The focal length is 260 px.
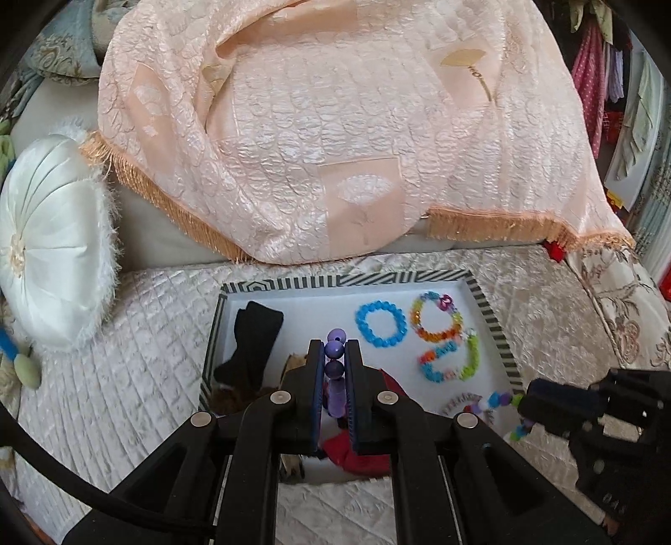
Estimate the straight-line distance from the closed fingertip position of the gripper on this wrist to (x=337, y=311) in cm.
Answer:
18.7

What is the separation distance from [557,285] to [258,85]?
59.2cm

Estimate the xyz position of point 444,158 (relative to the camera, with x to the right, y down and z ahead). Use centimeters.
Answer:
(13.4, -15.2, 27.2)

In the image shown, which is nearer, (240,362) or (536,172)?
(240,362)

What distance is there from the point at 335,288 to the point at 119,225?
38.6 cm

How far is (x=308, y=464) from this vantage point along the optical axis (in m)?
0.20

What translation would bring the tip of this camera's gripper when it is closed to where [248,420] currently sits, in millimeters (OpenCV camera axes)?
(-27, 8, -63)

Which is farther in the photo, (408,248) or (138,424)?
(408,248)

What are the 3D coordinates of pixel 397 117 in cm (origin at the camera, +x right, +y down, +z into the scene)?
(7.6, -20.3, 26.7)

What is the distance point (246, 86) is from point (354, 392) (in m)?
0.36

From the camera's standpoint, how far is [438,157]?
0.27 m

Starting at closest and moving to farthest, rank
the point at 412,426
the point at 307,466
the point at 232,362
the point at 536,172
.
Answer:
1. the point at 412,426
2. the point at 307,466
3. the point at 232,362
4. the point at 536,172

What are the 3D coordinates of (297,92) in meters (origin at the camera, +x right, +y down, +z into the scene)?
(-0.049, -0.241, 0.261)

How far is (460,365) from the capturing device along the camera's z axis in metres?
0.26

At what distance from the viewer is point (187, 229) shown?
346mm

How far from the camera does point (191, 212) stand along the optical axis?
0.33m

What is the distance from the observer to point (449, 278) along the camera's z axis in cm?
33.0

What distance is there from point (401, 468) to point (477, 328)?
296 millimetres

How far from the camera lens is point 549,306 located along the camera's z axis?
1.045 feet

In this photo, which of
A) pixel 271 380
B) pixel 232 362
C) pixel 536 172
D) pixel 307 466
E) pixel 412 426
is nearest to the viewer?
pixel 412 426

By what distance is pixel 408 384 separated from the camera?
0.25 m

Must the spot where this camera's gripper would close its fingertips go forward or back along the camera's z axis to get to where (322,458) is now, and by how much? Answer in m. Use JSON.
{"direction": "forward", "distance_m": 0.071}

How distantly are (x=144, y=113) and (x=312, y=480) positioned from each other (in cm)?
46.2

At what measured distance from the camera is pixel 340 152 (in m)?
0.29

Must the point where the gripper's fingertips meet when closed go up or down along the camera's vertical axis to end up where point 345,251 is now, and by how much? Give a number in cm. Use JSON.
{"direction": "up", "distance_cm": 7.6}

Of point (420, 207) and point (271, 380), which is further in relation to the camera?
point (420, 207)
